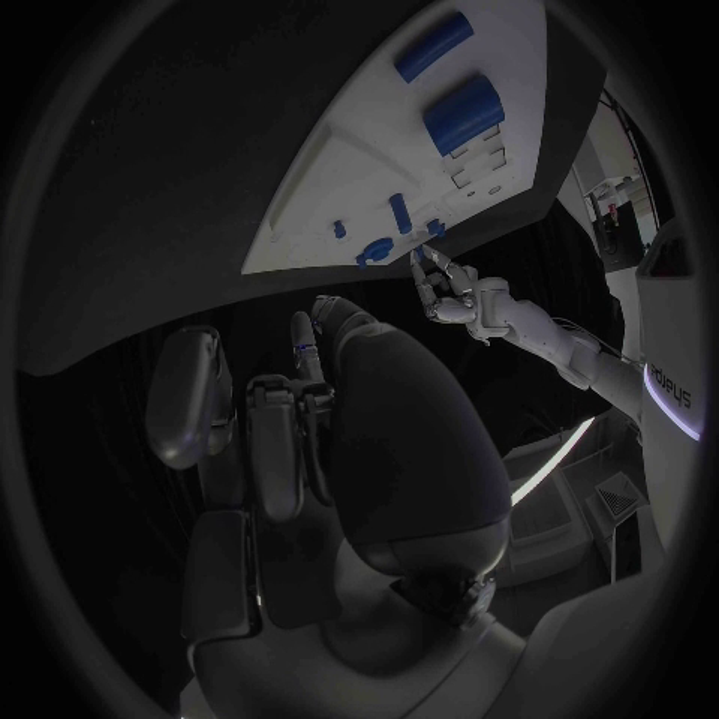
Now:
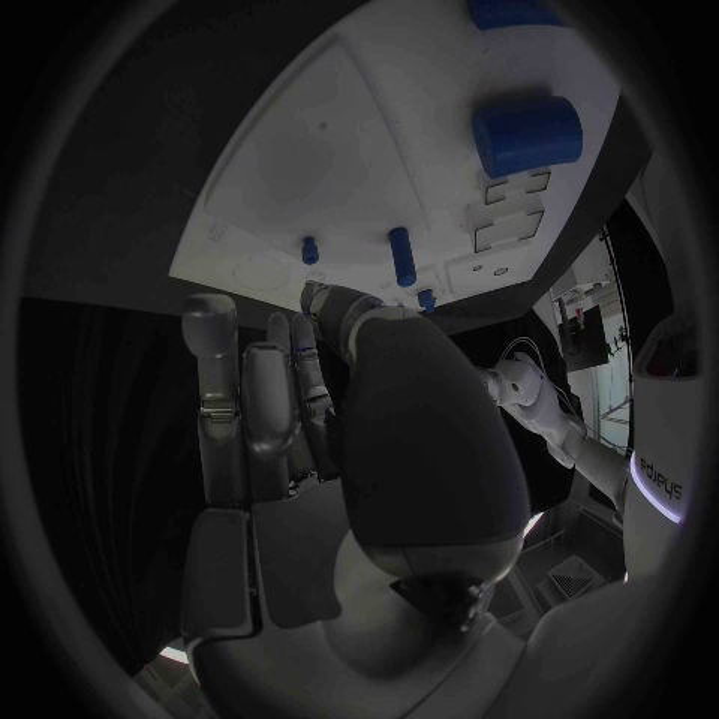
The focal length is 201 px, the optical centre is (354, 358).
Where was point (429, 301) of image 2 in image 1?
[438, 228]
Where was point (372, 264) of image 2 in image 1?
[383, 220]
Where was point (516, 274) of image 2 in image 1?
[512, 188]
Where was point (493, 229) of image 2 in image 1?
[466, 171]
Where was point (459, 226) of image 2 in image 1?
[441, 174]
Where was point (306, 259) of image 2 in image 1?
[337, 236]
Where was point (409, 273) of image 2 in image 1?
[407, 224]
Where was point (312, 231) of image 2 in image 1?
[338, 217]
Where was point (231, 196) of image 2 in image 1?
[288, 220]
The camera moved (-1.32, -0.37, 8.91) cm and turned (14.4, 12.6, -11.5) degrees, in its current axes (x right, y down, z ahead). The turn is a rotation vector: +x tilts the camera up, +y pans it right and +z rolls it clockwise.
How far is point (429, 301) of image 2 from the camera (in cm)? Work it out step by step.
In image 1: (438, 228)
Lens distortion: too large to triangulate
Depth ~ 28.4 cm
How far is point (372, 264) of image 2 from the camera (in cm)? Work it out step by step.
In image 1: (383, 220)
Lens distortion: too large to triangulate
Depth ~ 19.4 cm
